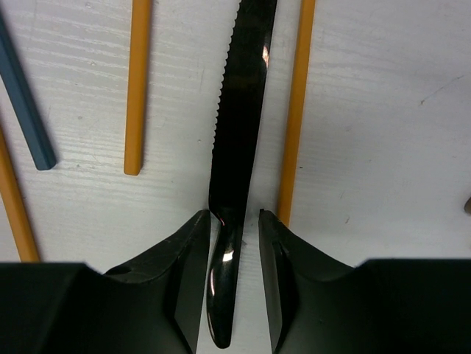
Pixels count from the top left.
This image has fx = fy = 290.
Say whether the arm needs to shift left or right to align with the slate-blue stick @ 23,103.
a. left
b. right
a
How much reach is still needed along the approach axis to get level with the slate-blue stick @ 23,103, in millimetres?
16 millimetres
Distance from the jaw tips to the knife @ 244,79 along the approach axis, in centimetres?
2.6 centimetres
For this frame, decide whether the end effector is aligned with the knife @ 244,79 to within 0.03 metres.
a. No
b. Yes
a
